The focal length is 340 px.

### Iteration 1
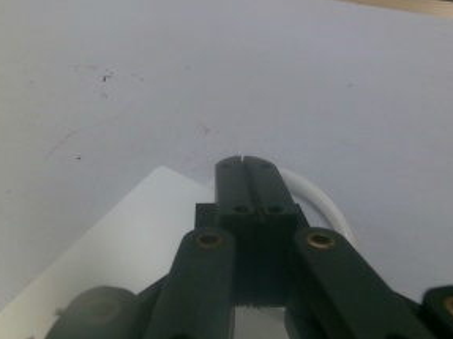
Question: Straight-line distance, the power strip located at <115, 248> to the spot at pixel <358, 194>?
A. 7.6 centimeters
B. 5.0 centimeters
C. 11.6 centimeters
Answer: C.

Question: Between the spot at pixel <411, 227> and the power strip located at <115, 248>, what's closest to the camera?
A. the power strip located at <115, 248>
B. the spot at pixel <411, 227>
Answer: A.

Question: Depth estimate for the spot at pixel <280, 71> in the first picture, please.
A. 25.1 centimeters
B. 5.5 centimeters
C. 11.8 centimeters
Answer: A.


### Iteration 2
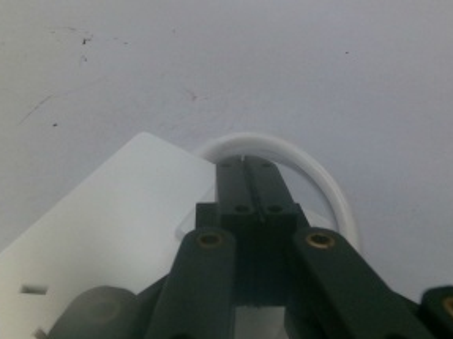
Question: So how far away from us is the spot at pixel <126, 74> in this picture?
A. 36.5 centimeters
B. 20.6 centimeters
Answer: B.

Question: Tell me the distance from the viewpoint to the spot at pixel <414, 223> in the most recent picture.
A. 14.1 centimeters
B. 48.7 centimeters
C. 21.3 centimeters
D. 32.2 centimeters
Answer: A.

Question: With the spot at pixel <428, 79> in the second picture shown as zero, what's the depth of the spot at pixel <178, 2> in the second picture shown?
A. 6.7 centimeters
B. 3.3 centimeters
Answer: A.

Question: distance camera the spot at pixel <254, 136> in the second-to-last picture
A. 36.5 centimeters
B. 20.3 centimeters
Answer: B.

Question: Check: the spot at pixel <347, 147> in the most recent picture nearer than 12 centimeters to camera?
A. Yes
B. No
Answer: B.

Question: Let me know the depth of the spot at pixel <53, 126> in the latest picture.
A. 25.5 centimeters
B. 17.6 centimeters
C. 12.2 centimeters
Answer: B.

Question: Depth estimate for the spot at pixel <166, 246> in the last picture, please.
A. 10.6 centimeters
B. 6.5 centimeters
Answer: A.

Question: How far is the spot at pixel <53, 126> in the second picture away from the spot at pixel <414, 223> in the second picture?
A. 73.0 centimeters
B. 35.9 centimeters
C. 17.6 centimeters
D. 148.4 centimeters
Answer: C.

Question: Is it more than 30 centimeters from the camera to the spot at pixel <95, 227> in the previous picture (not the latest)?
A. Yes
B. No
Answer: B.

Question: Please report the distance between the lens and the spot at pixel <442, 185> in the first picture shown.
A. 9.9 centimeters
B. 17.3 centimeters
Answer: B.

